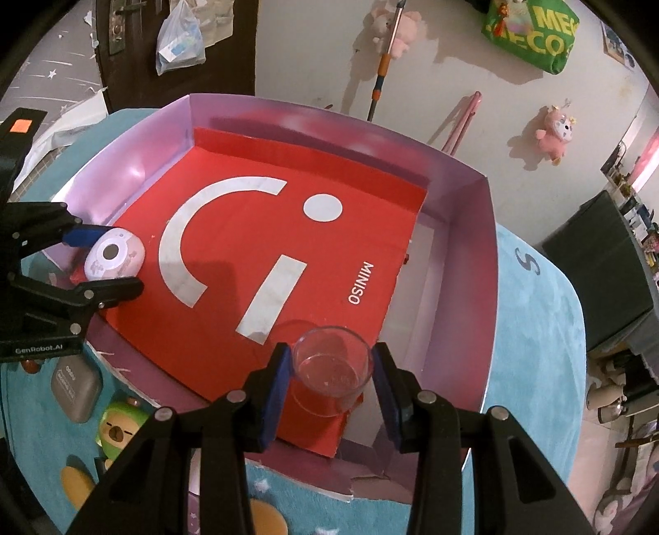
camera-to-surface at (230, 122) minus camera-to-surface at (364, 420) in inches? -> 2.8
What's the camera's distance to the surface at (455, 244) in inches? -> 7.3
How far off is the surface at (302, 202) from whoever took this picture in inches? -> 8.1
